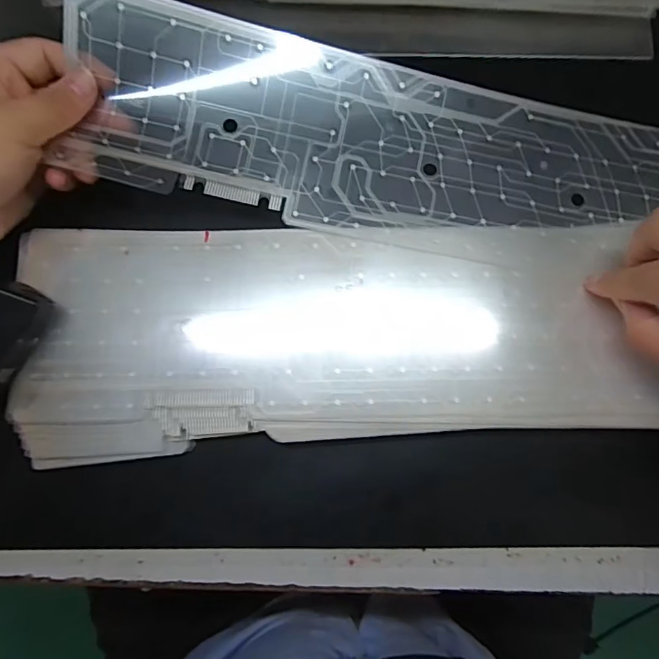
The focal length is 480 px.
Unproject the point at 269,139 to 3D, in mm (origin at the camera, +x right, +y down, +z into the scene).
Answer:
(-35, -116, 301)

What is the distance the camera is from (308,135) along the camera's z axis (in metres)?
0.301

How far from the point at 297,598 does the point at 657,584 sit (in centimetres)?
30.9

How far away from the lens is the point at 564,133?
0.976ft

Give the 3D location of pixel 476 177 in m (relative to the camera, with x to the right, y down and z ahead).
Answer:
(0.092, -0.094, 0.295)

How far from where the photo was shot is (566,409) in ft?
0.878

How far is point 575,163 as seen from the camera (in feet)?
0.967

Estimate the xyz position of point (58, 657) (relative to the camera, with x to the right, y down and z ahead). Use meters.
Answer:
(-0.313, 0.383, 0.582)

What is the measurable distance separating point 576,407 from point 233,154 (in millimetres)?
254

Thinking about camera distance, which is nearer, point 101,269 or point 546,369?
point 546,369

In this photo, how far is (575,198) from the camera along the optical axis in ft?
0.953

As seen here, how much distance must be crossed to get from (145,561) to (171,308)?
148mm

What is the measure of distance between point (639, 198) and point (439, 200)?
126 mm

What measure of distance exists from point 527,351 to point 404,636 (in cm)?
30.4

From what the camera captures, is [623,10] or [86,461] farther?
[623,10]

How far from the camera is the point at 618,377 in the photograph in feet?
0.879

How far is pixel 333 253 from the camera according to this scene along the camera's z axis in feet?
0.949

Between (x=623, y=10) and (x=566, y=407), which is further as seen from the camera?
(x=623, y=10)

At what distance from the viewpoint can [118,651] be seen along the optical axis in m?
0.493

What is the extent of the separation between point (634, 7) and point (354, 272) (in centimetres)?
26.8

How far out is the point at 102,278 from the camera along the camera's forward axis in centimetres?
29.9
